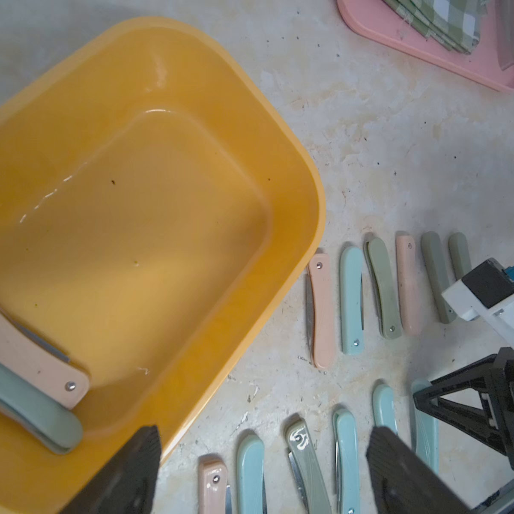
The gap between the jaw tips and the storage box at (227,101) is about 18.1 cm.
